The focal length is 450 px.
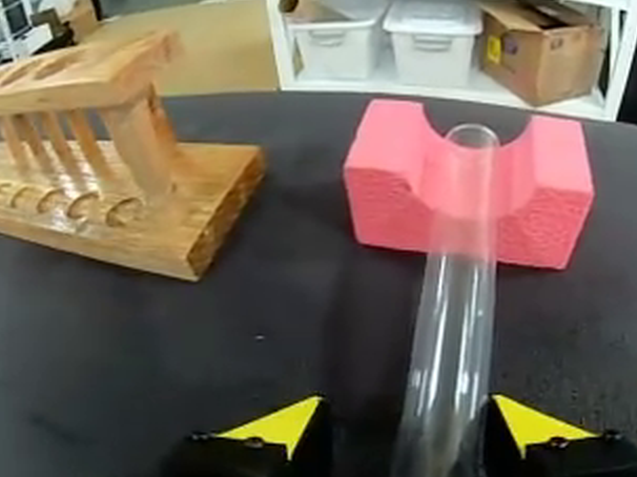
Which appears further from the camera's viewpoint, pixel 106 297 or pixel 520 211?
pixel 106 297

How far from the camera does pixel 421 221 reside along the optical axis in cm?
14.9

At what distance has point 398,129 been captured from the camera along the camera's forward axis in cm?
15.2

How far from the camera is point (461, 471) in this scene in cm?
8.5

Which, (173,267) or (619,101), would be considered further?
(619,101)

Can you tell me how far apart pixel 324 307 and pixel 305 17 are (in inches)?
56.42

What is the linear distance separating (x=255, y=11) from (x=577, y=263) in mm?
3081

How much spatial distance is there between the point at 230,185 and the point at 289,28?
4.509ft

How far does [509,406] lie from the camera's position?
89 mm

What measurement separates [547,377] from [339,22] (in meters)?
1.422

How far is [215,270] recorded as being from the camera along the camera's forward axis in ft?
0.558

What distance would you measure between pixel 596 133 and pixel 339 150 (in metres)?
0.136

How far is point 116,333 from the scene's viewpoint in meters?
0.157

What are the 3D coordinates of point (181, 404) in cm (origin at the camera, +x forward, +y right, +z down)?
(13.4, -4.7, 5.3)

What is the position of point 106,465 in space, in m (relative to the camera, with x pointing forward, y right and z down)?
(0.121, -0.074, 0.072)

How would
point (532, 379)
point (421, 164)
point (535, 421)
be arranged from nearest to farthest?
point (535, 421), point (532, 379), point (421, 164)

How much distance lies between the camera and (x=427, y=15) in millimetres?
1274

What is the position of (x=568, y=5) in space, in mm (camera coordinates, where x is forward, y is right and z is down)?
(1176, 797, -809)

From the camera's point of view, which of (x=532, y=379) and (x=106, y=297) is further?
(x=106, y=297)

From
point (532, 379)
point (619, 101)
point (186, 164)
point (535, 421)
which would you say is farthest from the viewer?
point (619, 101)

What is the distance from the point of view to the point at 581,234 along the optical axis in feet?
0.504

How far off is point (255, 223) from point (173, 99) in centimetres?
15.0

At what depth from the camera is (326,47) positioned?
1.398 m
